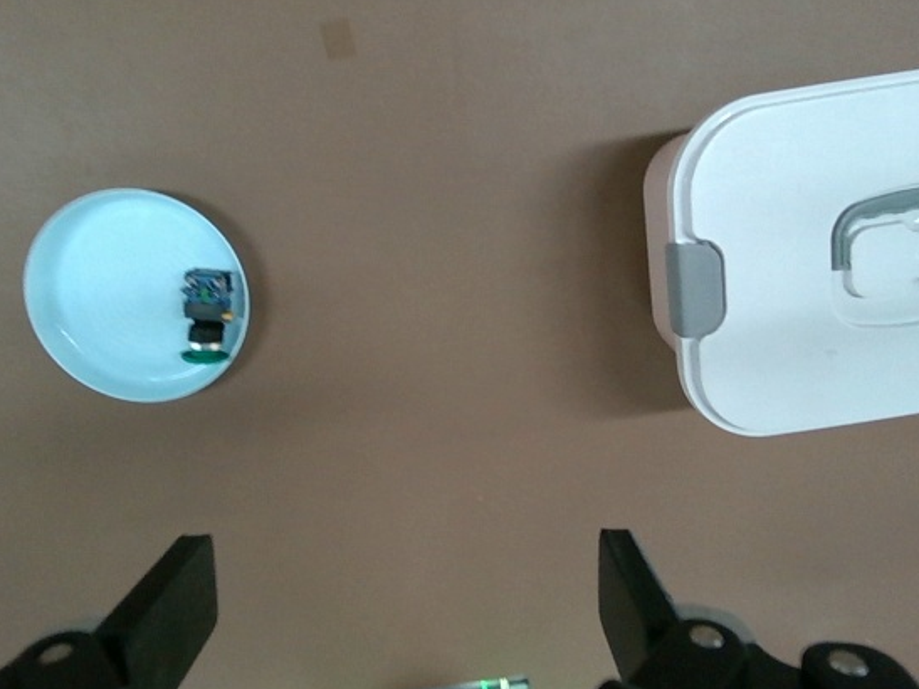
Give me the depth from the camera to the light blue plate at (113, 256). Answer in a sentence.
The photo places the light blue plate at (113, 256) at a depth of 56 cm.

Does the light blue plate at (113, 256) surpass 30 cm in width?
no

